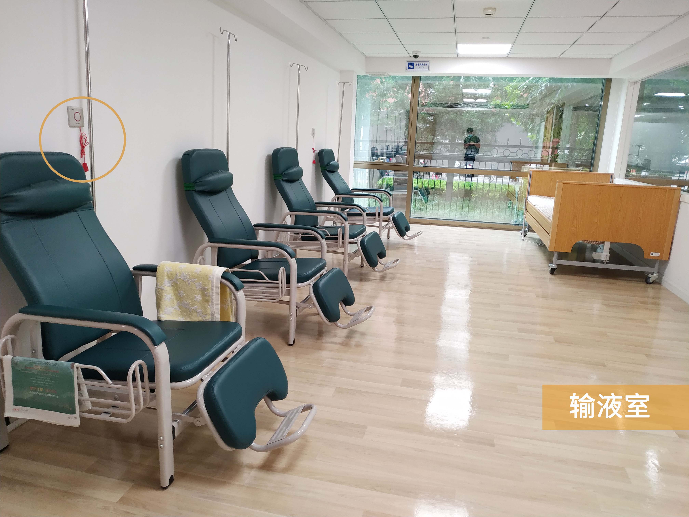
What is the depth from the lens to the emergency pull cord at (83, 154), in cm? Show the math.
Edge pixels: (82, 131), (85, 171)
True size across the view ≈ 18.2 cm
Size in the image = sqrt((85 - 82)^2 + (171 - 131)^2) = 40 px
Focal length ≈ 480 px
Distance from the camera = focal length * true size / size in the image = 480 * 18.2 / 40 = 218.4 cm
